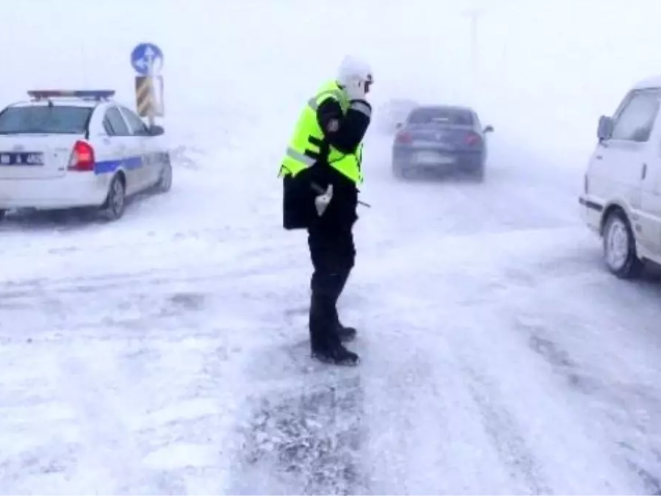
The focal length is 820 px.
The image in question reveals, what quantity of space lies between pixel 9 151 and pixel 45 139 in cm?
43

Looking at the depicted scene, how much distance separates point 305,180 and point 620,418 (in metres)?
2.27

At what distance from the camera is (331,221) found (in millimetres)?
5087

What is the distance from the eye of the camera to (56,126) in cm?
1024

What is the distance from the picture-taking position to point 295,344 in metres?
5.72

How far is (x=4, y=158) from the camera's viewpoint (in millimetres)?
9671

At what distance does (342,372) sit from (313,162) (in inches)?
52.6

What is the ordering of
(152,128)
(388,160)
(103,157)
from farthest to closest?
(388,160) > (152,128) > (103,157)

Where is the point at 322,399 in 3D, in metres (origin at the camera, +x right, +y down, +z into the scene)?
(-0.05, 0.88, 4.74)

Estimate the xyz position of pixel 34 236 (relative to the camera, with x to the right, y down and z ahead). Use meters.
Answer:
(-3.42, -0.13, 9.52)

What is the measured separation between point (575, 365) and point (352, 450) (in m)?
1.93

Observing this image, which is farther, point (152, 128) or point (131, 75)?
point (131, 75)

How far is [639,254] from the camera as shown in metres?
7.23

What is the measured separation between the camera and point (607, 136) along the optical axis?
7.97 metres

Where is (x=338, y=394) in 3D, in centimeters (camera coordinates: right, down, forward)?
(5, 86, 480)

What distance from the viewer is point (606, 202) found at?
310 inches

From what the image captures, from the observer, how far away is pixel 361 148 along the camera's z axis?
206 inches

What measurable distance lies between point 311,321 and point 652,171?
3.50 metres

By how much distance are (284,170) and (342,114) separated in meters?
0.54

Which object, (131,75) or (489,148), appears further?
(131,75)

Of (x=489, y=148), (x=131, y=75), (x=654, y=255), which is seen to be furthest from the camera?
(x=131, y=75)

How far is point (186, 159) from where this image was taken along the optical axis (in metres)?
18.4

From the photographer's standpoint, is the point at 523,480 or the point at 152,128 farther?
the point at 152,128
